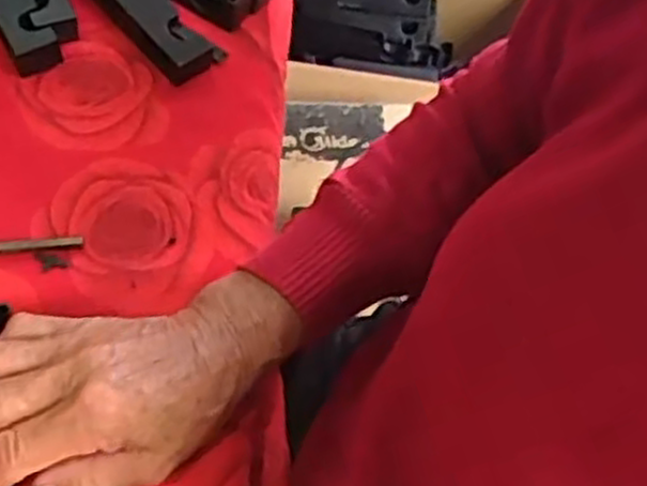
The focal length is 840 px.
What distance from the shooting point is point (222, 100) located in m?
0.548

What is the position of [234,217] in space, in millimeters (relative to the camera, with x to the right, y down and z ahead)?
(-53, -15, 501)

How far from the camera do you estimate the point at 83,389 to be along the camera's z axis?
35.0cm

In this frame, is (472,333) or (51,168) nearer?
(472,333)

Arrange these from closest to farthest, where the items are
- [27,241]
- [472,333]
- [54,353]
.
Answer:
[472,333] < [54,353] < [27,241]

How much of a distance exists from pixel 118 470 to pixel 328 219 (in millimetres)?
154

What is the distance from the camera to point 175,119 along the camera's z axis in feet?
1.744

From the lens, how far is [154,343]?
0.382m

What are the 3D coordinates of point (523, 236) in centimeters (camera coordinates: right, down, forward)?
(6.5, -0.3, 28.4)

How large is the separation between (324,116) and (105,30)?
1.406ft

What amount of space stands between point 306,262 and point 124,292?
0.110m

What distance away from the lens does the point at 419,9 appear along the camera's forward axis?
1108mm

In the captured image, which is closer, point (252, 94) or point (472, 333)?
point (472, 333)

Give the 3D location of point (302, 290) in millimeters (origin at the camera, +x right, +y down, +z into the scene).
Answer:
(-11, 23, 411)

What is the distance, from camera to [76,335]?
379 millimetres

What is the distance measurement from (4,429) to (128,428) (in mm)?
54

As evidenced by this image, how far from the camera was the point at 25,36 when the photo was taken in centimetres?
51.7

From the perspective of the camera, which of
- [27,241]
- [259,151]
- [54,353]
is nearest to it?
[54,353]

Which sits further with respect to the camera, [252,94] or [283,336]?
[252,94]

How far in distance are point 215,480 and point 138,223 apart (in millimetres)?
156

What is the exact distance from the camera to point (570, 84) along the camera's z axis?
305mm

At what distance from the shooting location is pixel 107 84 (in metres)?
0.538

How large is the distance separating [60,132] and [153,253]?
0.342ft
